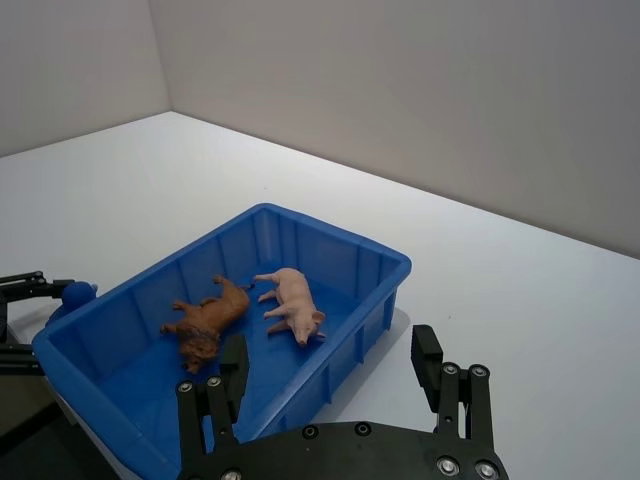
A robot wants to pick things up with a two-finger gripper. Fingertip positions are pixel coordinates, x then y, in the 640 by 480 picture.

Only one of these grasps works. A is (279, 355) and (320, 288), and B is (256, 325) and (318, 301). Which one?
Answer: B

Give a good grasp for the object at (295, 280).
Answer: [[259, 302], [335, 315]]

